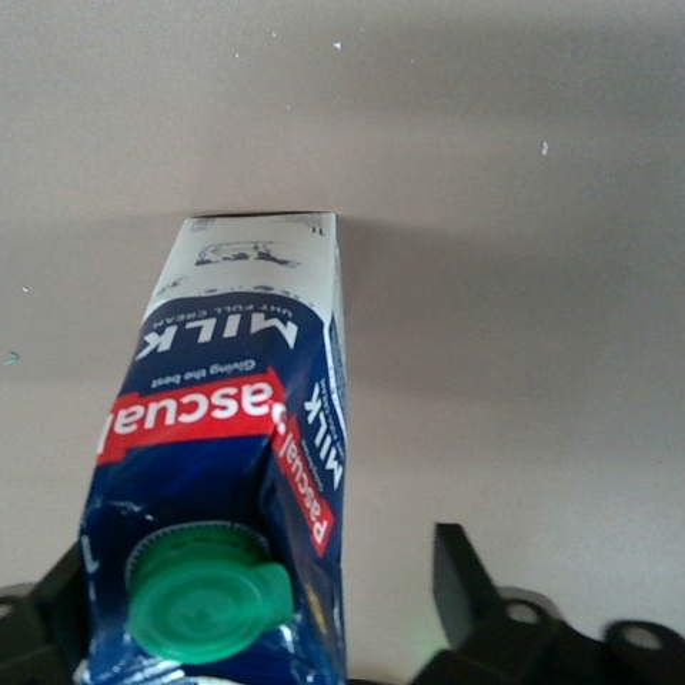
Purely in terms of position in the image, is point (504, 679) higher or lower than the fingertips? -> Lower.
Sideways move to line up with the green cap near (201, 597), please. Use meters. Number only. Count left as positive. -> 0.012
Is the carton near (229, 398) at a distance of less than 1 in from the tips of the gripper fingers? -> No.
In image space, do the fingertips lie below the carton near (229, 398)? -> Yes.
